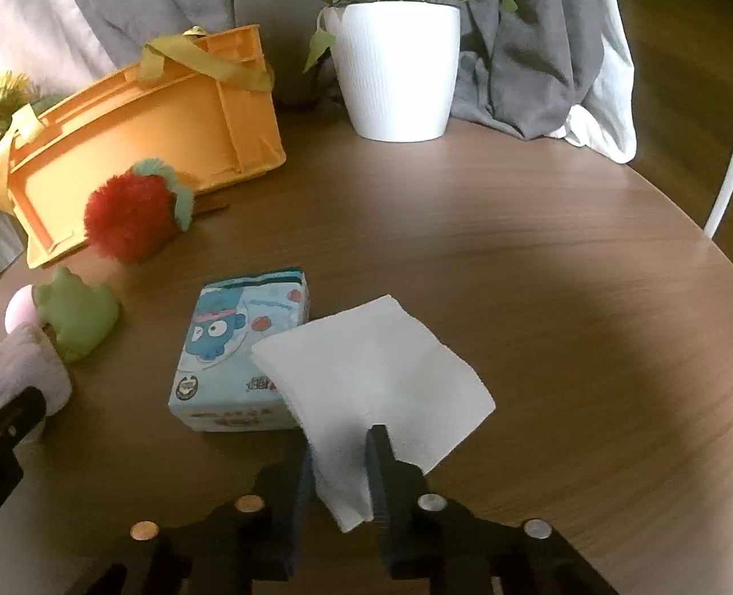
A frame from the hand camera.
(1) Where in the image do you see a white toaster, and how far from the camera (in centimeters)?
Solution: No white toaster in view
(2) Can you see a white folded tissue?
Solution: Yes
(3) Find a blue tissue pack. Give the pixel, then the depth in centimeters.
Solution: (243, 350), 13.0 centimeters
(4) Depth to pixel (150, 116), please. I need it in centimeters. Leave out the unit.
Solution: 21.7
(5) Compared with pixel (510, 435), is pixel (165, 136) closer to the camera?
Solution: No
